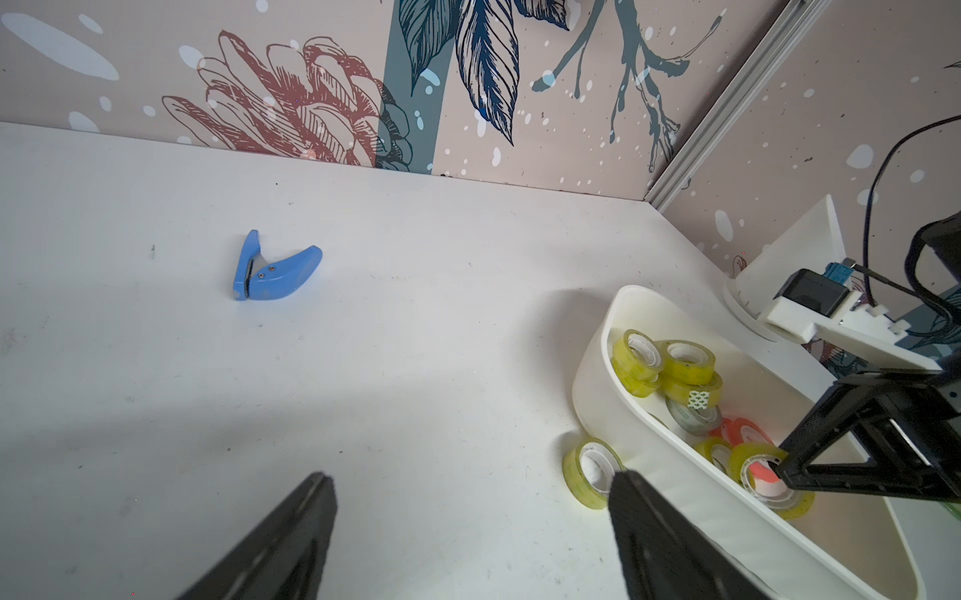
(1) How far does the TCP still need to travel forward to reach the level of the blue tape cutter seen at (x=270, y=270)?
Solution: 6.5 in
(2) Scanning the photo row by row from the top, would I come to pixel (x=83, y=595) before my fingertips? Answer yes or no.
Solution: no
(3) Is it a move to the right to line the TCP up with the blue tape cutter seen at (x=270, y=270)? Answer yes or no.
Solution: no
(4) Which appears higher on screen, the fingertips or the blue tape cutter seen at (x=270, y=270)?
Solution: the blue tape cutter seen at (x=270, y=270)
